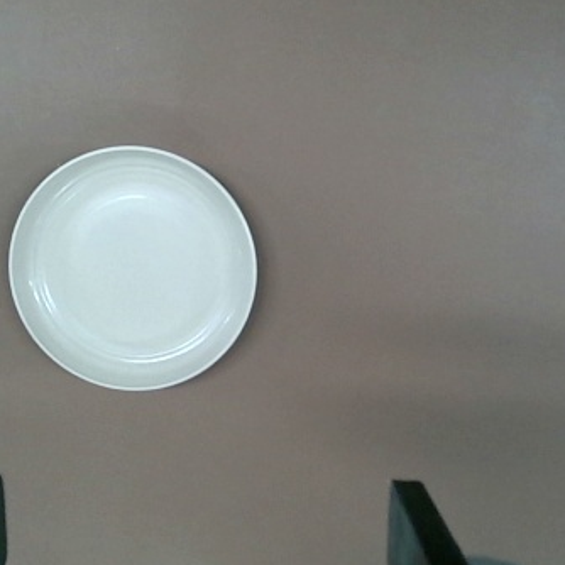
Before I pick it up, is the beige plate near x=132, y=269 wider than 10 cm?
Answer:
Yes
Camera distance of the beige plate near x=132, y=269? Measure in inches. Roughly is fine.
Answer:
21
